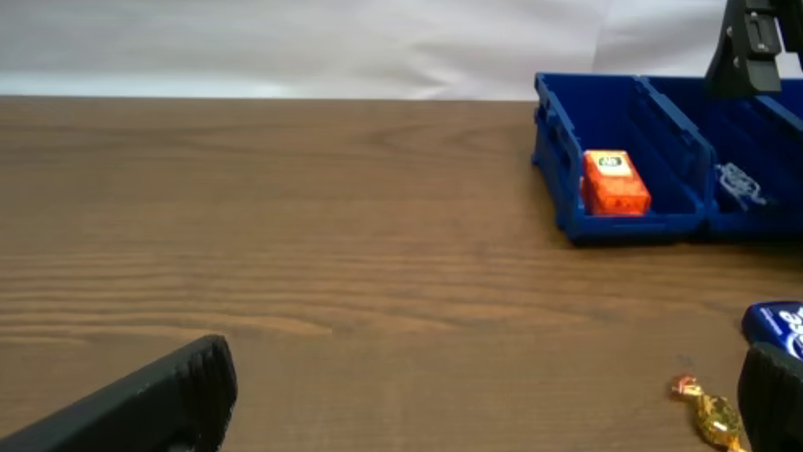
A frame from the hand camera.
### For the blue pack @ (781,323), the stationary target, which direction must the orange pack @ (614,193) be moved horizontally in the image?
right

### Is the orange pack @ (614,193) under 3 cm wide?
No.

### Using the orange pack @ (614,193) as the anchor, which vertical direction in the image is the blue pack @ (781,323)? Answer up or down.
down

